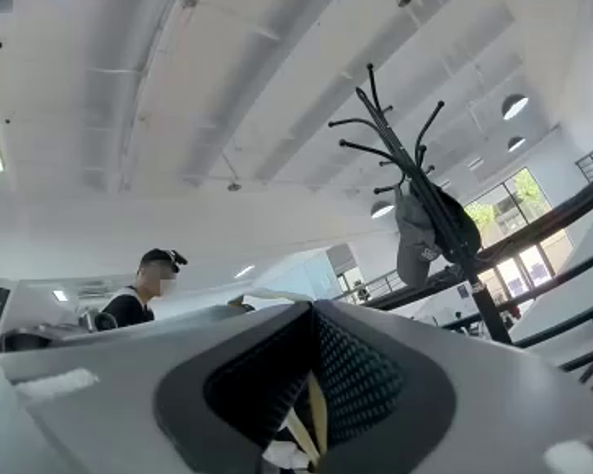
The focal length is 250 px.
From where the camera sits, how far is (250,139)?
365.7 centimetres

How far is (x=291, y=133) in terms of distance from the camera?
12.882 ft

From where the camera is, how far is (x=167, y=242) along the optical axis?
4079 mm

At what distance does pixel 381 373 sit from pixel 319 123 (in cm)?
421.2

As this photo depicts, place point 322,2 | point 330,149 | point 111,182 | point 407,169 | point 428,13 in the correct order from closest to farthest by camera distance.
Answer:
point 407,169 → point 322,2 → point 428,13 → point 111,182 → point 330,149

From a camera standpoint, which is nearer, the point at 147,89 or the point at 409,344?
the point at 409,344

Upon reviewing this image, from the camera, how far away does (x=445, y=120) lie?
4.31m

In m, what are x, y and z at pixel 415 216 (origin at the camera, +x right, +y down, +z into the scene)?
(0.344, -0.050, 0.664)

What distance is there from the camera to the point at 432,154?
5.29 metres

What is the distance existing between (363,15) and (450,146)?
427.9cm

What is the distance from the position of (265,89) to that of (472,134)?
527.1cm

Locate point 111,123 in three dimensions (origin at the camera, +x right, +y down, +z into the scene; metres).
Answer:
(-2.146, -1.181, 2.265)

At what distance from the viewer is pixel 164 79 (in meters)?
2.14

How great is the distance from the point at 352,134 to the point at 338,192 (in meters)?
2.12

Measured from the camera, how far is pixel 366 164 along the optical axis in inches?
209.89

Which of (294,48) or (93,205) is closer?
(294,48)

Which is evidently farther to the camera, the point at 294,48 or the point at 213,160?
the point at 213,160

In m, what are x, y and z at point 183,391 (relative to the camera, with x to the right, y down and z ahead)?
(-0.028, 0.040, 0.058)

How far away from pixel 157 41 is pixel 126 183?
7.422 feet

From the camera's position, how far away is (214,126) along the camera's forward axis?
3.07 metres

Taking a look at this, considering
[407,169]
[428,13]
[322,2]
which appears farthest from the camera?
[428,13]

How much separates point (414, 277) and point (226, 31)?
8.903 feet

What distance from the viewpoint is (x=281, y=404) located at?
9.8 cm
